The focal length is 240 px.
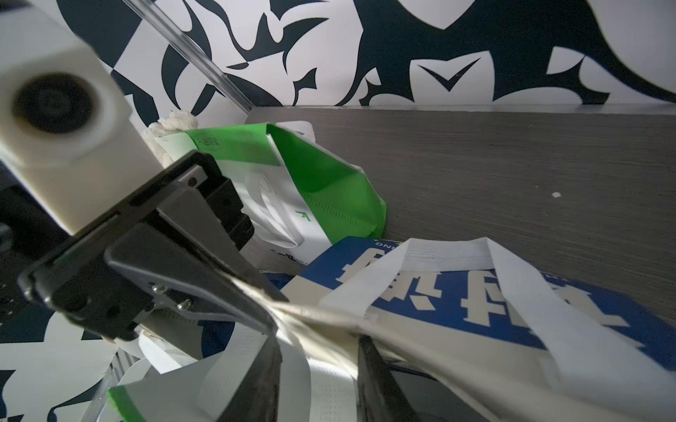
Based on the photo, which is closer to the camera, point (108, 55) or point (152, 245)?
point (152, 245)

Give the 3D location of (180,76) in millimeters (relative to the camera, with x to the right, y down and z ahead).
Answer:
(-380, -335, 622)

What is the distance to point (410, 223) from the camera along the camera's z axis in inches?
14.14

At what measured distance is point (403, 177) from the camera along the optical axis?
39.0 centimetres

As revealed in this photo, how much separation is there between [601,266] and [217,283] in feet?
1.172

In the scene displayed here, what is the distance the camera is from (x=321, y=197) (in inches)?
9.04

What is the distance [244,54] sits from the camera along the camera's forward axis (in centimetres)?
54.4

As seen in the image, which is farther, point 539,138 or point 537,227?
point 539,138

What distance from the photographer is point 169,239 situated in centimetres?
11.1

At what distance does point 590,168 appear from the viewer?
0.271 m

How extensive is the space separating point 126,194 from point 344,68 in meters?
0.423

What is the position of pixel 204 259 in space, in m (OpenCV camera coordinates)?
(-0.057, 0.020, 0.112)

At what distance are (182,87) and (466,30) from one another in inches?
25.97

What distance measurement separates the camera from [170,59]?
597 millimetres

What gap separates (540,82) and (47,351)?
107.0 centimetres

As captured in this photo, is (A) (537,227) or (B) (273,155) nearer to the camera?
(B) (273,155)

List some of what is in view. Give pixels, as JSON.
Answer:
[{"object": "takeout receipt", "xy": [314, 313]}]

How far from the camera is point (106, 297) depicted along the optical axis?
0.364 ft
